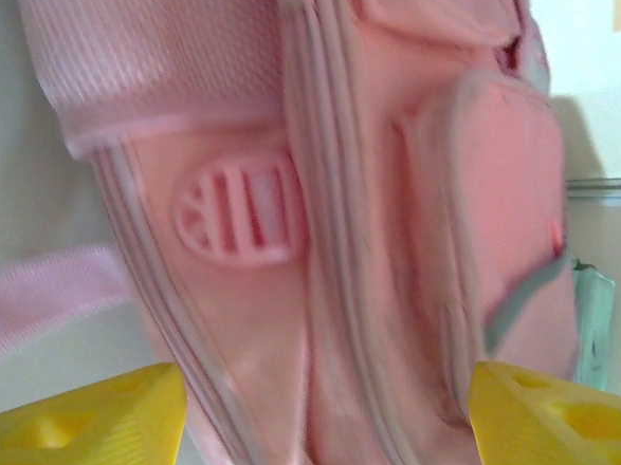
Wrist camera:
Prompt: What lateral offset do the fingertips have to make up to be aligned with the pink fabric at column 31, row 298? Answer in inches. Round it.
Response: Left by 4 in

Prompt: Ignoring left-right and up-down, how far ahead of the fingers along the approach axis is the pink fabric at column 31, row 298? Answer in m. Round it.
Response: 0.05 m

